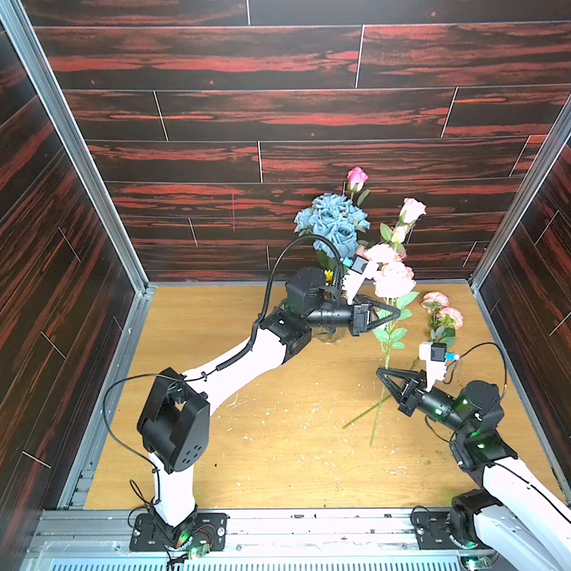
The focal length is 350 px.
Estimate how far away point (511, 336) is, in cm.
106.6
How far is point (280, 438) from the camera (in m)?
0.89
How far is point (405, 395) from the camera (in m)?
0.69
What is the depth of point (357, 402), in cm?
94.4
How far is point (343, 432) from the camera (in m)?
0.90
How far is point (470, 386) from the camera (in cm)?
60.6
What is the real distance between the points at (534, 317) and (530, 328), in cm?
3.5
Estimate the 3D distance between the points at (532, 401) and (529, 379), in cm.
6.2
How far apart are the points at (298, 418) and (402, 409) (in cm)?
32.4
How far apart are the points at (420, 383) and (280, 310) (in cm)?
31.7
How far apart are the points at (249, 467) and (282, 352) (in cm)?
40.0
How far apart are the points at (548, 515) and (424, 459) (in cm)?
37.7
